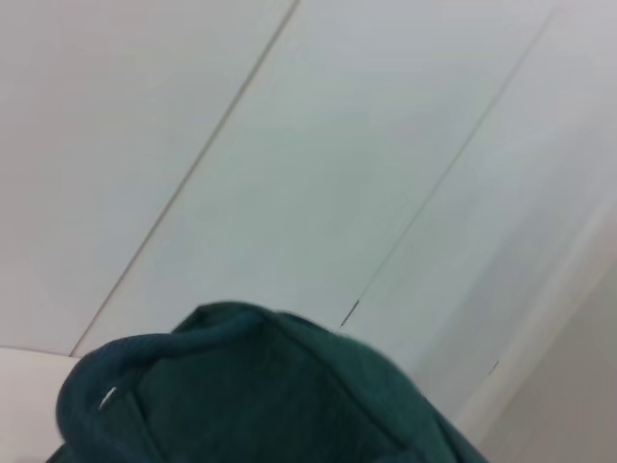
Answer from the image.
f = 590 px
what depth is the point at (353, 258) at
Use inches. The camera is 29.0in from the point at (353, 258).
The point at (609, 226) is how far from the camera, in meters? 1.409m from the camera.
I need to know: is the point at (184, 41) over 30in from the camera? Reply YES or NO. NO
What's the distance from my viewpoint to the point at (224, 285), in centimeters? Around 60.0cm.
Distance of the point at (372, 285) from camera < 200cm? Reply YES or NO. YES
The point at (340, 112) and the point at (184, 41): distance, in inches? Roughly 7.9in.
